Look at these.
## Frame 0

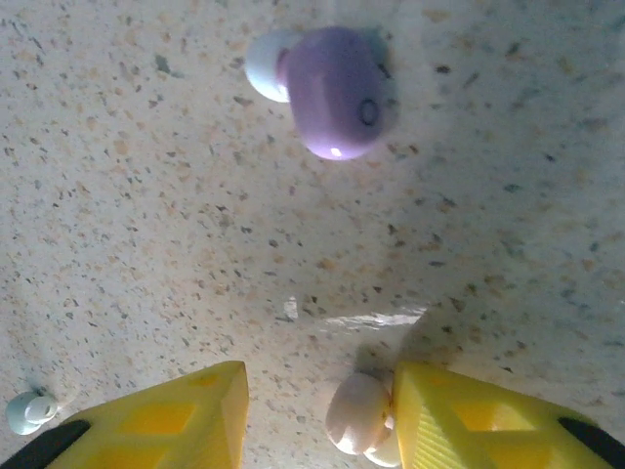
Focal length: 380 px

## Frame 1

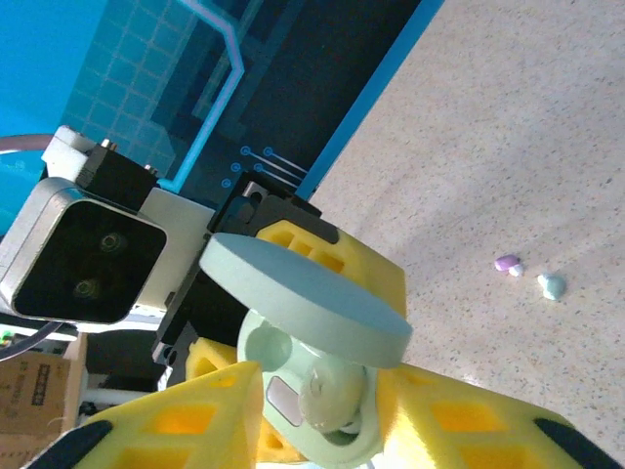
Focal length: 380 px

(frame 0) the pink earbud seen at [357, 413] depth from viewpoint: 92 mm
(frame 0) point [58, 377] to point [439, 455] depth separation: 113 mm
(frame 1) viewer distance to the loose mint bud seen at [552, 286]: 351 mm
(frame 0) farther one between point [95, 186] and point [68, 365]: Point [68, 365]
